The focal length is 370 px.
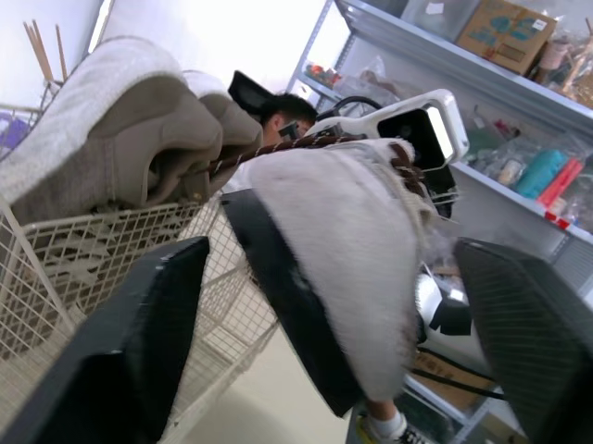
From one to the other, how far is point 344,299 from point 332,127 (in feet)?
0.569

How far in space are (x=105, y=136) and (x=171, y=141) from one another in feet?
0.152

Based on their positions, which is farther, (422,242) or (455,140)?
(455,140)

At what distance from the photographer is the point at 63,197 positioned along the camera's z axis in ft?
0.849

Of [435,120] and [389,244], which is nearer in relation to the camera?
[389,244]

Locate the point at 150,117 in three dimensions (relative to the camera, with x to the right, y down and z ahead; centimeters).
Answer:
(-10.8, -7.7, 26.5)

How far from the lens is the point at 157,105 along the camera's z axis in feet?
0.884

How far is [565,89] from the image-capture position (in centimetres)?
130.5

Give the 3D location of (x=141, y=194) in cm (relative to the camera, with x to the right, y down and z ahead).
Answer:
(-11.9, -2.1, 27.5)

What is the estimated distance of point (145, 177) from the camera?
0.267m

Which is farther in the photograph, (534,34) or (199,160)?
(534,34)

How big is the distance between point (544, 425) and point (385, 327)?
0.036 metres

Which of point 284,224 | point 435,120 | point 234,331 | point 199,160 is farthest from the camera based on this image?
point 234,331

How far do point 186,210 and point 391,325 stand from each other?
31.3cm

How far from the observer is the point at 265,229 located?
0.102 meters

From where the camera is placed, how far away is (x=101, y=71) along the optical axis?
0.267 meters

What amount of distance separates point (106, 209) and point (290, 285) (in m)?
0.235

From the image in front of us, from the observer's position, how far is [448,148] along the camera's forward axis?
0.231m

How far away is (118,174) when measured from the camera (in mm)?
261

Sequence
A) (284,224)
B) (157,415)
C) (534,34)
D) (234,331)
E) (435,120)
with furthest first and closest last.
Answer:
(534,34) → (234,331) → (435,120) → (284,224) → (157,415)

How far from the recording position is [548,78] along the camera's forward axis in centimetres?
133.2

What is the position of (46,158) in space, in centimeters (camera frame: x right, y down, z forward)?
(-18.0, -4.6, 25.8)

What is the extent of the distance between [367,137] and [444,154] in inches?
1.95
